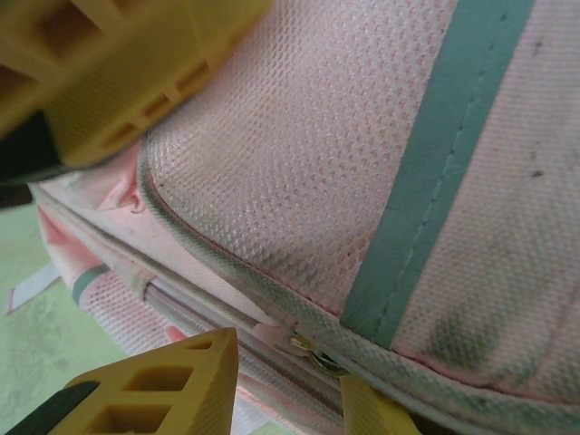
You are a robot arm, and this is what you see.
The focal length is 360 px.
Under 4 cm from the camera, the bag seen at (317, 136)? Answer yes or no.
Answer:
no
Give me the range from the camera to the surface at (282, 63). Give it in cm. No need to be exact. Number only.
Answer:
9
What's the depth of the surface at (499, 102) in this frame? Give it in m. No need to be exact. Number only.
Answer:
0.06
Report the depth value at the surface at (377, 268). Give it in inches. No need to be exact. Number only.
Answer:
3
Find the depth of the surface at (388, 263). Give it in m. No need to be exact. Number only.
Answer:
0.07
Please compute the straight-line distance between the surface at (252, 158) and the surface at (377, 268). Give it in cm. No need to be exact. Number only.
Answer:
4
